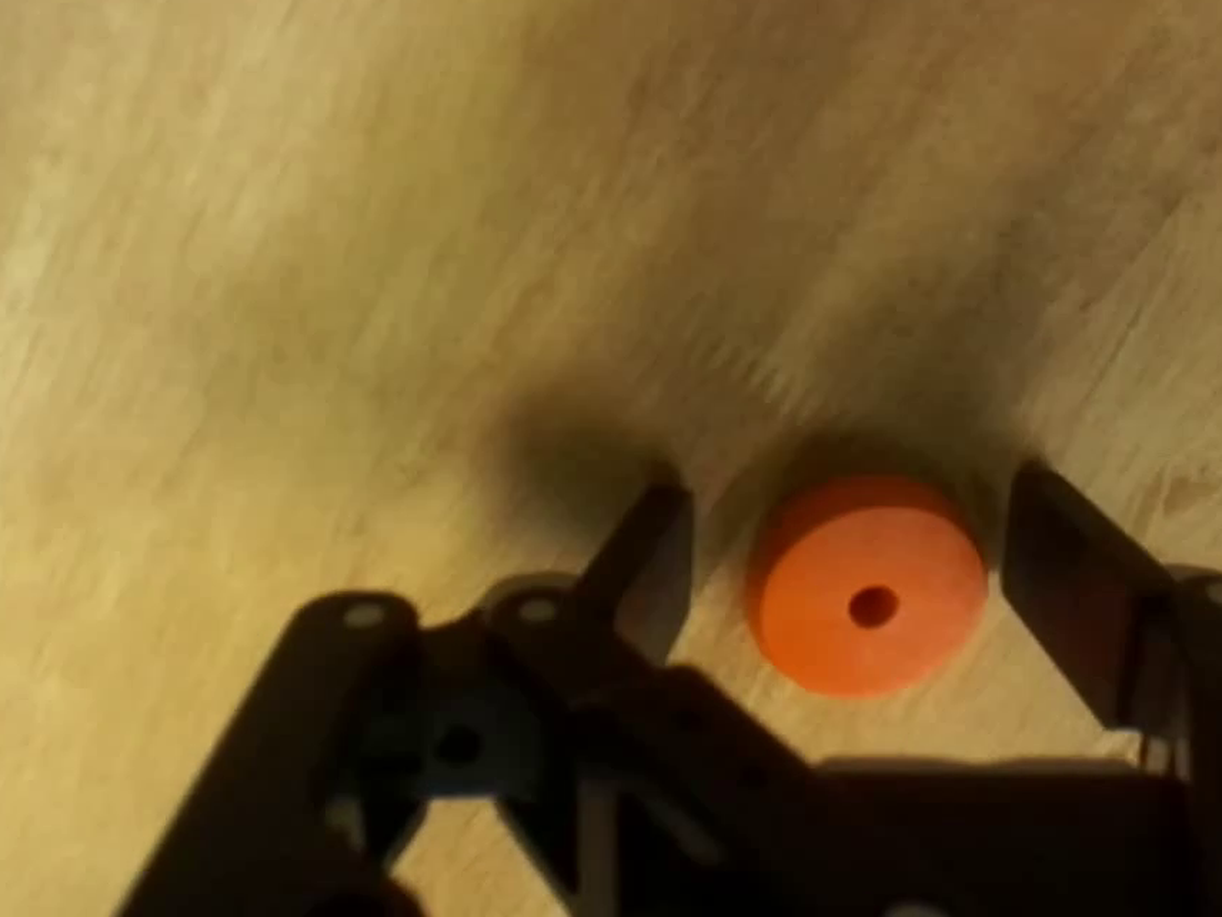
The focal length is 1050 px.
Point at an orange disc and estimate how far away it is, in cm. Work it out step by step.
Location: (870, 572)
Edges: (757, 638), (966, 533)
Apparent span = √((966 - 757)² + (638 - 533)²) = 234 px
Physical span ≈ 3.5 cm
Distance = focal length × physical span / apparent span = 1050 × 3.5 / 234 = 15.7 cm
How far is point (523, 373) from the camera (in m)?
0.15
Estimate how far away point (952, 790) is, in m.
0.09
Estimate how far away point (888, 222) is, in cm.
14.5
